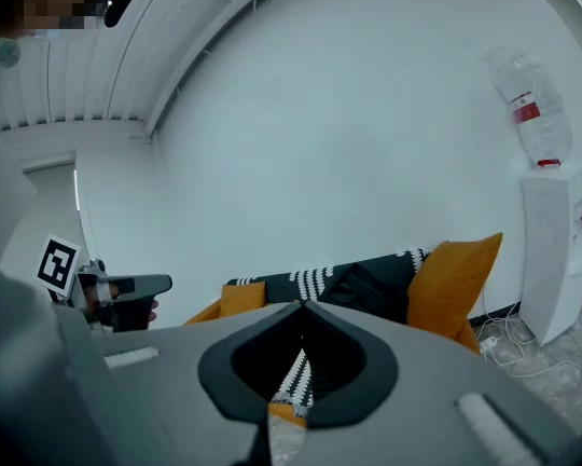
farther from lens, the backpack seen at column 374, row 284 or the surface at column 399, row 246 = The surface at column 399, row 246
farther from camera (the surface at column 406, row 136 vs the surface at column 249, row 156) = The surface at column 249, row 156
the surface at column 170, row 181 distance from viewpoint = 186.8 cm
